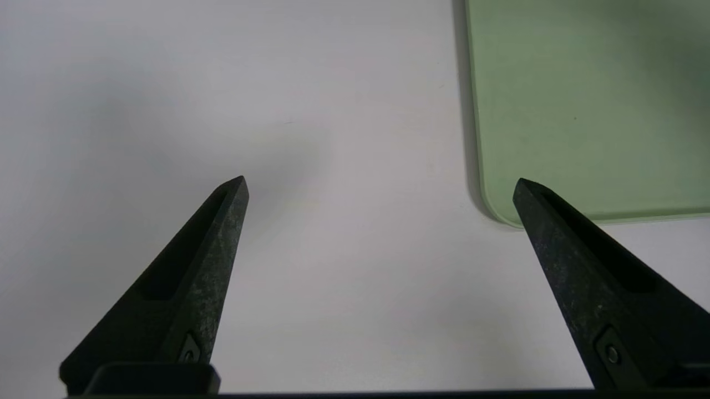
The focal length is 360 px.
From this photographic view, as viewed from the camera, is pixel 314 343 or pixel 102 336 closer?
pixel 102 336

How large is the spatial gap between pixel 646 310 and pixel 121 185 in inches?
12.12

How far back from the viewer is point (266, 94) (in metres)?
0.280

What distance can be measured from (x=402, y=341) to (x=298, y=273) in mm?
95

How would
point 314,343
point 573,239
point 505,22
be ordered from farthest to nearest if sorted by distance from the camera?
point 505,22, point 314,343, point 573,239

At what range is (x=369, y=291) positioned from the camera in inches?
10.76

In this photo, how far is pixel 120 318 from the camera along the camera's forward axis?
0.216 feet

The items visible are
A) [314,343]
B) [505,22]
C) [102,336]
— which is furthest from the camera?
[505,22]

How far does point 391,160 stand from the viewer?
28.2 centimetres

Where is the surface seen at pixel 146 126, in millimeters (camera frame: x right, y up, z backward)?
(-159, 58, -272)

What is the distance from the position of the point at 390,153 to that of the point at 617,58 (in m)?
0.210

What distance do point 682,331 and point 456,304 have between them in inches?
8.58

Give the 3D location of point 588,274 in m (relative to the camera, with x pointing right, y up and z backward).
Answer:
(0.056, -0.017, -0.085)

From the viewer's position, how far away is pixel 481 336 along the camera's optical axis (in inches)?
10.87

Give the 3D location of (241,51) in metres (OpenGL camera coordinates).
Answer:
(-0.089, 0.118, -0.281)

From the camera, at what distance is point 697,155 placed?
29.5cm

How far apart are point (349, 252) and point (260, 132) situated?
0.116m

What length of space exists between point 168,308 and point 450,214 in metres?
0.241

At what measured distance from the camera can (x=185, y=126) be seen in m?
0.274

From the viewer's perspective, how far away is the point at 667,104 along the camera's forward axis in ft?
0.973

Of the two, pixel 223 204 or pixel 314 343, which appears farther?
pixel 314 343

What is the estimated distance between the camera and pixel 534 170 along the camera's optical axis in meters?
0.286

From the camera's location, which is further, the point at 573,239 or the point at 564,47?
the point at 564,47
